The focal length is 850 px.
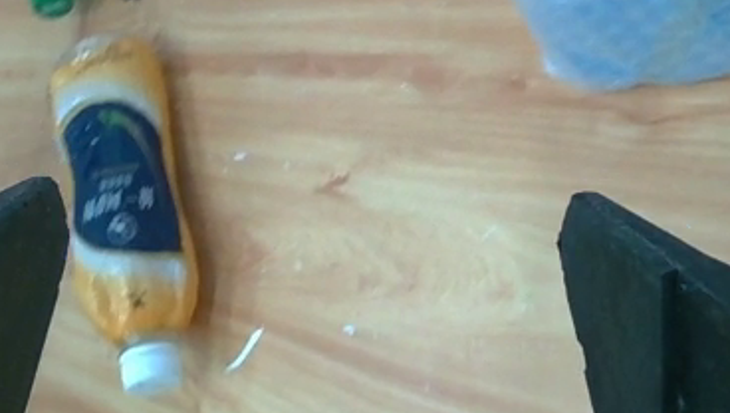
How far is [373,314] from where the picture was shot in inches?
16.04

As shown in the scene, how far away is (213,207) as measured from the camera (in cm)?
48.9

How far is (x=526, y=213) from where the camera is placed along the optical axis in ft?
1.195

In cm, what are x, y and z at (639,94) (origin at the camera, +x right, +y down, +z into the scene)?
(11.0, -4.5, 34.0)

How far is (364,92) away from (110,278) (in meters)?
0.160

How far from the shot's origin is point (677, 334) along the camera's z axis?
0.322 feet

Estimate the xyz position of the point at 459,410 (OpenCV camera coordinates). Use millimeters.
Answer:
(39, 84, 373)

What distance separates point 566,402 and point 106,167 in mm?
275

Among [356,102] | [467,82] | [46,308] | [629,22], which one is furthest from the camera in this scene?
[356,102]

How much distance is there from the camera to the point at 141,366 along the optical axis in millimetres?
435

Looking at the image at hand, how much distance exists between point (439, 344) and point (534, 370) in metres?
0.047

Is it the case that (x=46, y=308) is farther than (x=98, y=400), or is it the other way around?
(x=98, y=400)

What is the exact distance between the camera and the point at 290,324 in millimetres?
439

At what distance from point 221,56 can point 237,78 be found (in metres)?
0.022

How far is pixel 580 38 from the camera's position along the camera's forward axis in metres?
0.301

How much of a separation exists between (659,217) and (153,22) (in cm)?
36.2

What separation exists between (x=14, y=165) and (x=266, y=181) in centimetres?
27.3

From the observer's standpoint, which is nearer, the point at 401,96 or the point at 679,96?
the point at 679,96

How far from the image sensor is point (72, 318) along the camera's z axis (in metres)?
0.560

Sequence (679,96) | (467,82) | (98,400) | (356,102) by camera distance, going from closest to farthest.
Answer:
(679,96), (467,82), (356,102), (98,400)

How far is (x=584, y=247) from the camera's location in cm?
13.5

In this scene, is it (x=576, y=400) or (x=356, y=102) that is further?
(x=356, y=102)

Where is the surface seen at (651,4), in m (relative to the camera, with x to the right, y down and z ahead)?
(0.093, -0.066, 0.273)
